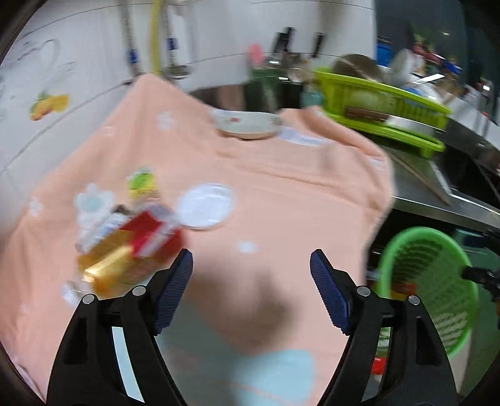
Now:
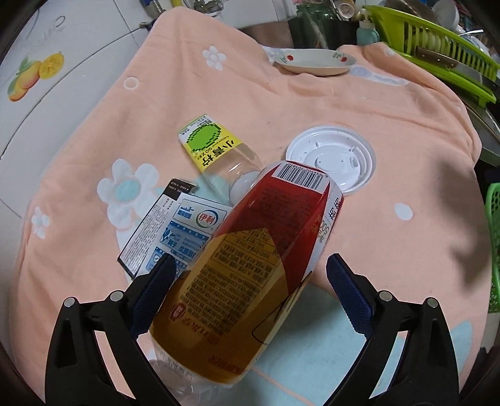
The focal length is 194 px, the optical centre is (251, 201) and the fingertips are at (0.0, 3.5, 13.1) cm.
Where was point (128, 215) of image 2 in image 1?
[90, 221]
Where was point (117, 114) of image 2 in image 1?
[96, 152]
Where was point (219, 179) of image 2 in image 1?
[139, 209]
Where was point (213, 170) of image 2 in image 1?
[136, 203]
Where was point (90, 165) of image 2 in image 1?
[74, 181]
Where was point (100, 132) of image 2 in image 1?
[84, 162]
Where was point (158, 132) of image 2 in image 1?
[119, 171]
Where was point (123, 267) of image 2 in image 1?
[79, 250]
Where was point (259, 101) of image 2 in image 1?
[187, 158]
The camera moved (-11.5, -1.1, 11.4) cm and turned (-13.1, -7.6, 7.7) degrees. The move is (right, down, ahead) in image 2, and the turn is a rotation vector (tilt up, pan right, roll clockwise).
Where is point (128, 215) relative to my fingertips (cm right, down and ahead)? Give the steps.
Same point in image 1: (90, 221)
Lens distortion: too large to triangulate
Depth ≈ 22.6 cm
Right of the camera ≈ -16.8 cm
Down from the camera ≈ 1.9 cm
From the fingertips = (right, down, depth) - fingertips = (-16.8, 1.9, 22.6) - (0.0, 3.5, 13.1) = (-16.8, -1.6, 9.5) cm
If I closed now, would that point be between the fingertips? no
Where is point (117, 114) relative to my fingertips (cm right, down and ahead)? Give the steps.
Same point in image 1: (96, 152)
Lens distortion: too large to triangulate
Depth ≈ 20.1 cm
Right of the camera ≈ -18.6 cm
Down from the camera ≈ -12.2 cm
From the fingertips = (right, down, depth) - fingertips = (-18.6, -12.2, 20.1) - (0.0, 3.5, 13.1) = (-18.6, -15.7, 7.0) cm
If I closed now, would that point be between the fingertips? no
